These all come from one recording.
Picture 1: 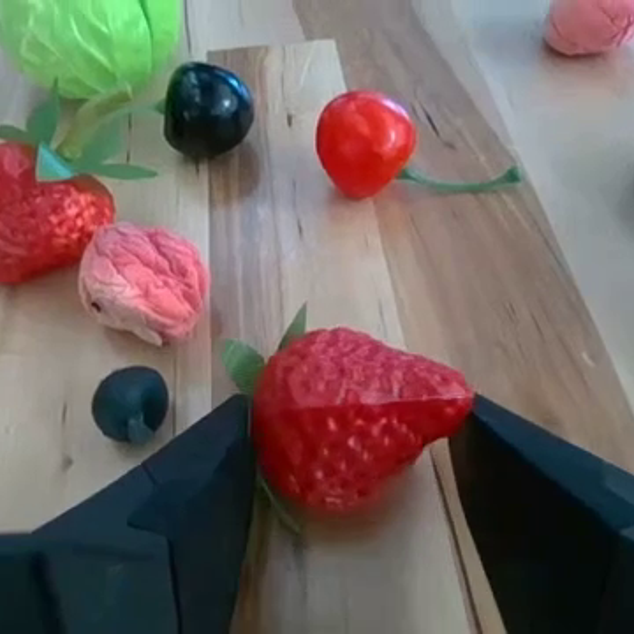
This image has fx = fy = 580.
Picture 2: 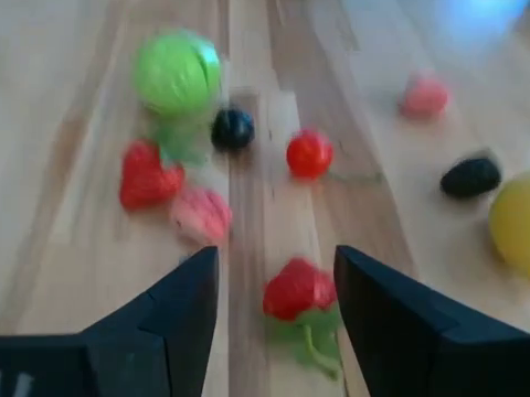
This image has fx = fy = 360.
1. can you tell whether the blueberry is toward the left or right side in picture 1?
left
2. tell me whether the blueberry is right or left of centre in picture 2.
right
